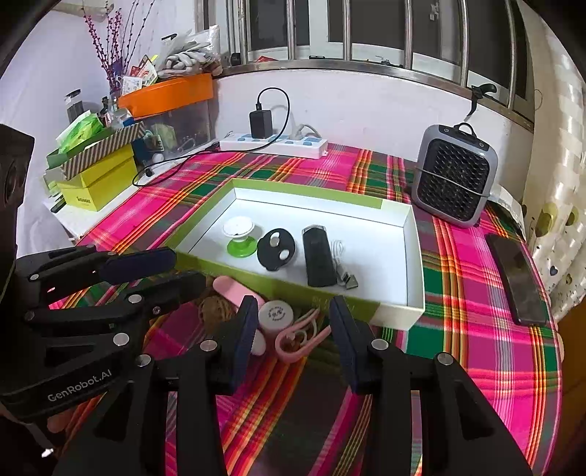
nearer item, the pink clip near 299,339 vs the green-sided white box near 413,256:
pink clip
nearer item, the orange-lidded bin near 169,106 vs the black block near 317,256:
black block
lens-to-white-and-green knob near 239,236 distance (inches):
8.4
direct distance the green-sided white box near 413,256–the grey mini heater near 454,180 (inches):
5.6
depth reading for the grey mini heater near 454,180 (inches):
9.3
the white round tin near 275,314 depth from viewpoint (inches):
6.5
